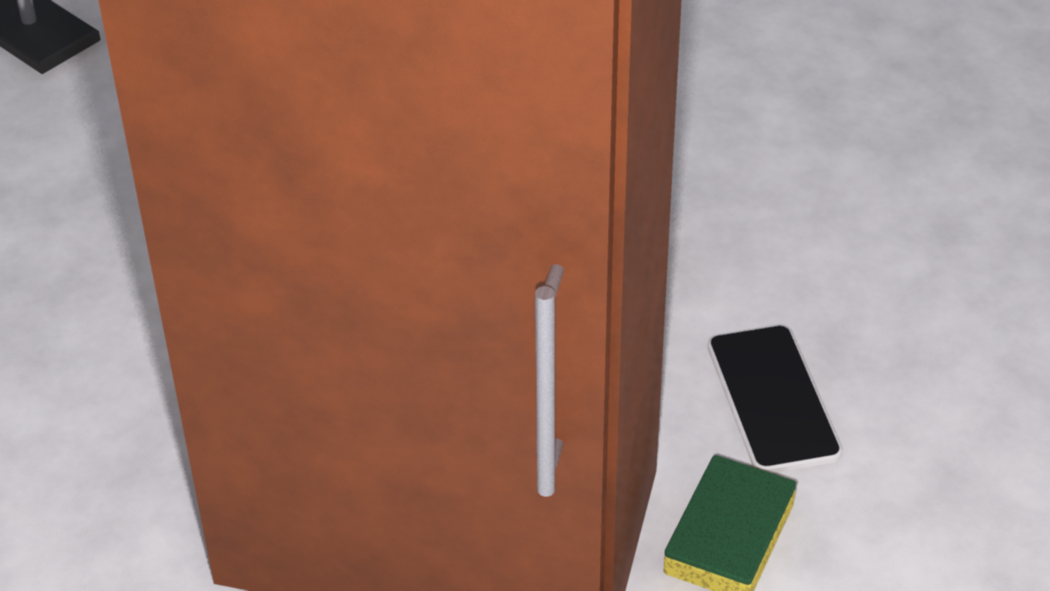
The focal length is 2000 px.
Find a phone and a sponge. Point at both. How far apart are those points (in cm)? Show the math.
Phone: at (774, 399), depth ≈ 155.4 cm
Sponge: at (729, 526), depth ≈ 144.1 cm
Offset across the image ≈ 9.8 cm
Depth offset = 155.4 - 144.1 = 11.3 cm
Distance = √(offset across the image² + depth offset²) = √(9.8² + 11.3²) = 15.0 cm
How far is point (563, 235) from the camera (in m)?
1.116
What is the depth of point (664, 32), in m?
1.156
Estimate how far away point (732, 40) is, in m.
1.892
